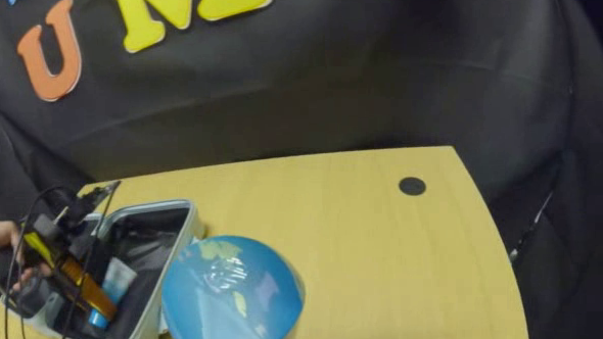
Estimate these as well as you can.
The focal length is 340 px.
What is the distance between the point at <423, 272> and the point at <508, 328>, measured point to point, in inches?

6.7 inches

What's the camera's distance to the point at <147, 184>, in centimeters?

87.1 centimeters

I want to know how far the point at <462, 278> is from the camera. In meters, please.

0.443 meters

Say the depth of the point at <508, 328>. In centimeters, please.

35.3 centimeters

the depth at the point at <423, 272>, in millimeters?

470 millimeters

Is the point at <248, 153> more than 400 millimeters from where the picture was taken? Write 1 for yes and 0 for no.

1

